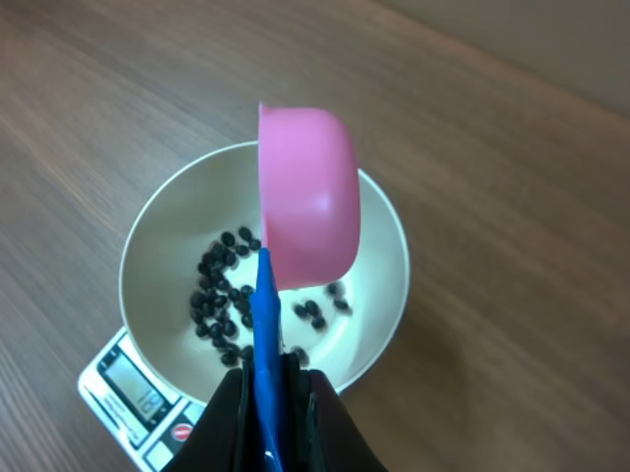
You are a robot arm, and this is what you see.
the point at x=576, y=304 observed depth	0.326 meters
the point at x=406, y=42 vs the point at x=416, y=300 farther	the point at x=406, y=42
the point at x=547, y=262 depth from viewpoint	0.341 meters
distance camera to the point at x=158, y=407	0.289 meters
